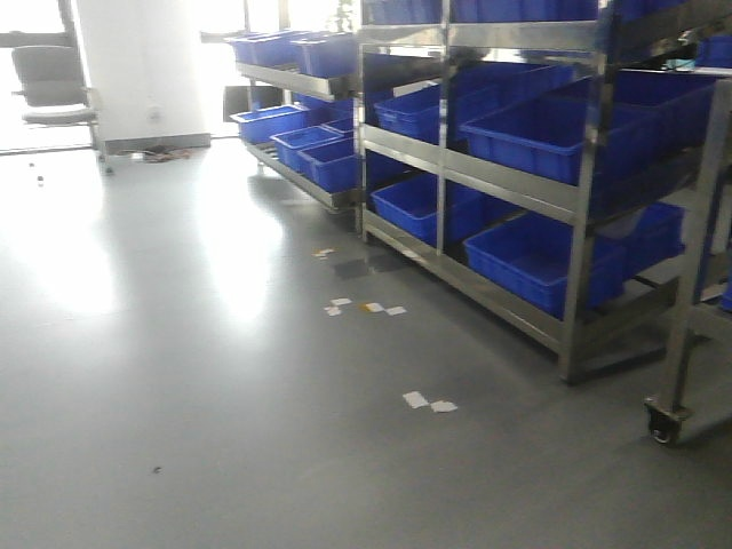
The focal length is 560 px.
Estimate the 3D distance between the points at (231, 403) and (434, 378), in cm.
59.8
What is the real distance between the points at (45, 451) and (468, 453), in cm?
107.6
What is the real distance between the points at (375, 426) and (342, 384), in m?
0.22
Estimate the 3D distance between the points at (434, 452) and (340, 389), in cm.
36.7
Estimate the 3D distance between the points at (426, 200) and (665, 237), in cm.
108.7
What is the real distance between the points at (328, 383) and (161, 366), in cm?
54.1
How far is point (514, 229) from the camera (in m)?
1.99
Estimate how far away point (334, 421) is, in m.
1.53
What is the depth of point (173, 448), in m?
1.43
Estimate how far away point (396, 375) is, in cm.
172.6
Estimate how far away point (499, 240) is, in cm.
200.6
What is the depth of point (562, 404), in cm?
157.3
